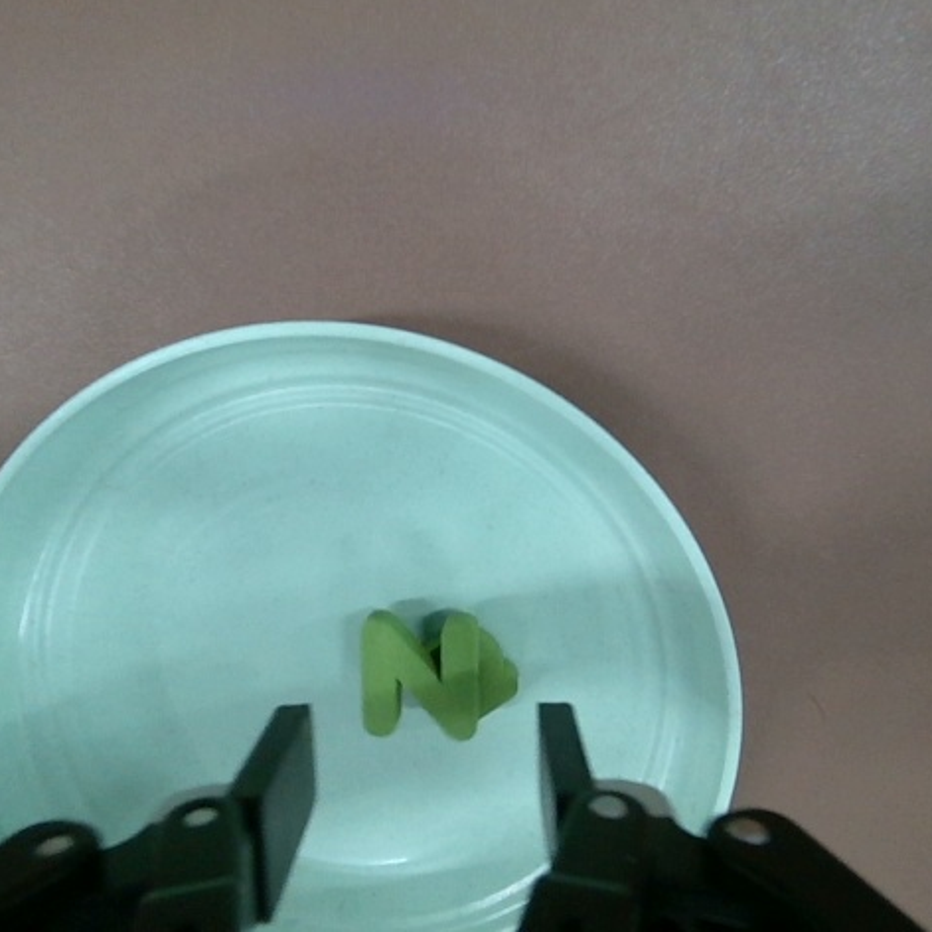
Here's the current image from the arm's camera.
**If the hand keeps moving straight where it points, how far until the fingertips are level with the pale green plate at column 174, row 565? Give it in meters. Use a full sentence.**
Along the tool axis, the pale green plate at column 174, row 565 sits beyond the tool tip by 0.041 m.

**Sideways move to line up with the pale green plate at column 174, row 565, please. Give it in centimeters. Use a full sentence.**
Seen from the wrist camera, the pale green plate at column 174, row 565 is offset from the fingertips by 6.8 cm left.

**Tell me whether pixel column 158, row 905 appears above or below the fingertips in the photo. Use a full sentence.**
Pixel column 158, row 905 appears below the fingertips in the photo.

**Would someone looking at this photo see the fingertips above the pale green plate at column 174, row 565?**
No.

